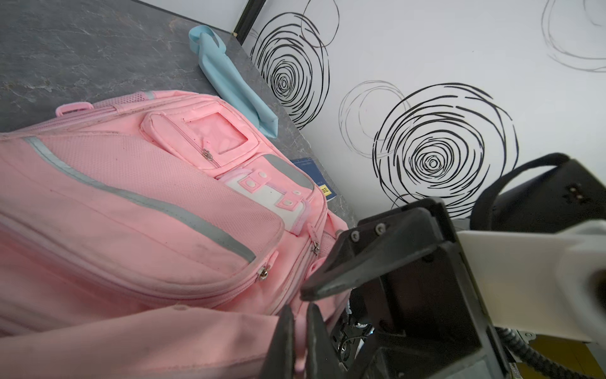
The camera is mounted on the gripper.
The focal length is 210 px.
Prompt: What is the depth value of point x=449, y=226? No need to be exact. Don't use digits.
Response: one hundred twenty-four millimetres

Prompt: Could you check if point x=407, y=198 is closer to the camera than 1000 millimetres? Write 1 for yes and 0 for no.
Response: 1

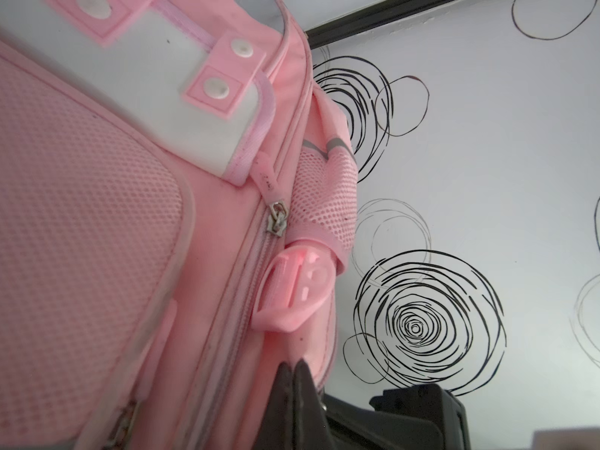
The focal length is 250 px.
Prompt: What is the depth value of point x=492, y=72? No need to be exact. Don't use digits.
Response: five hundred three millimetres

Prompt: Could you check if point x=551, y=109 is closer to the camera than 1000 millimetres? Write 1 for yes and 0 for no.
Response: 1

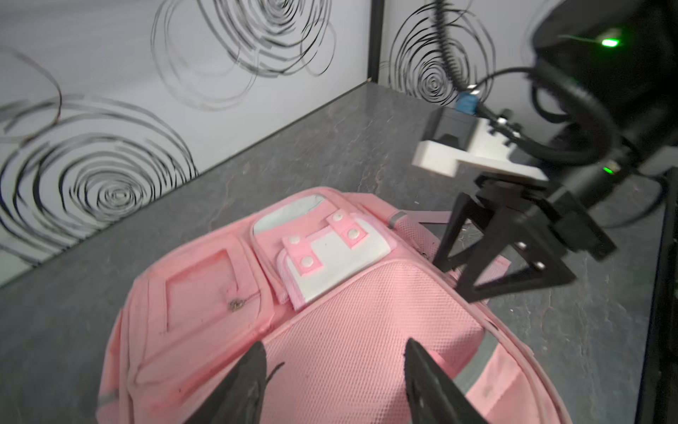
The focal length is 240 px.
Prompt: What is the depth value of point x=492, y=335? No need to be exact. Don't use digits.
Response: one hundred seventy-five millimetres

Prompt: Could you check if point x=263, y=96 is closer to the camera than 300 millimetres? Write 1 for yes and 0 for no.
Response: 0

